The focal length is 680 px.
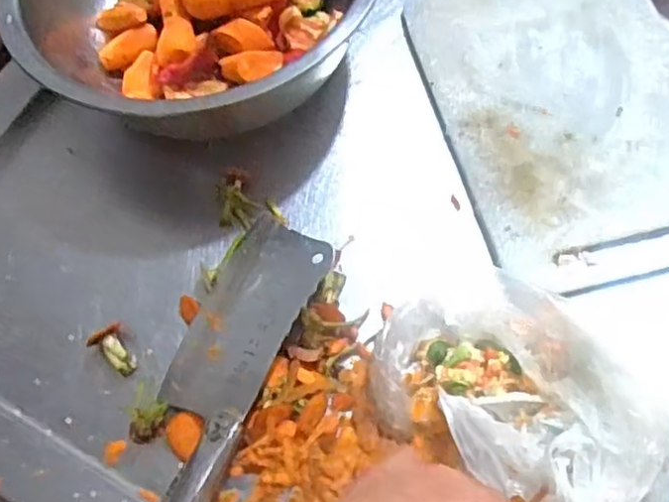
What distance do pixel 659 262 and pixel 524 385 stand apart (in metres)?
0.17

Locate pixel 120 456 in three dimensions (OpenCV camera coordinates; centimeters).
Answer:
(-16.7, 16.1, 53.0)

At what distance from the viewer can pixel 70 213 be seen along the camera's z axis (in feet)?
2.07

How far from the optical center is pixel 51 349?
0.57 m

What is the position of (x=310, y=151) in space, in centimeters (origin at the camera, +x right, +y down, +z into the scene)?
(-2.2, -9.6, 65.3)

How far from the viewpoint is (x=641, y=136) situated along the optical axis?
59.7 cm

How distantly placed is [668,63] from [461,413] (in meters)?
0.39

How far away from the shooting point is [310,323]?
52.1 centimetres

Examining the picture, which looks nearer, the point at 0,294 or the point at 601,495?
the point at 601,495

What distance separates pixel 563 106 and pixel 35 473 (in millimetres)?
539

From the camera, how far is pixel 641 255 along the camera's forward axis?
1.847 feet

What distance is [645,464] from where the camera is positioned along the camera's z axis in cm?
45.6

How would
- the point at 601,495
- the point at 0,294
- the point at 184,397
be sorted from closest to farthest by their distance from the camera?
the point at 601,495, the point at 184,397, the point at 0,294

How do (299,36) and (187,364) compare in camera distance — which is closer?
(187,364)

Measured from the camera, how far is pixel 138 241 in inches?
24.49

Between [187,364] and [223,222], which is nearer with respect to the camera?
[187,364]

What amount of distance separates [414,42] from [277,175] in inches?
7.51

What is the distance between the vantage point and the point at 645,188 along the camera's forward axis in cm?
57.8

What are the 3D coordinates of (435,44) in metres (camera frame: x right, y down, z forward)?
(0.100, -0.202, 0.662)

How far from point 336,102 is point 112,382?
0.33 meters

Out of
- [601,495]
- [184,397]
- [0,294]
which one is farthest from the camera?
[0,294]

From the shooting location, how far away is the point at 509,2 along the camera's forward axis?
0.68 meters

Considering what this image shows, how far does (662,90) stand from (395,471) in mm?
461
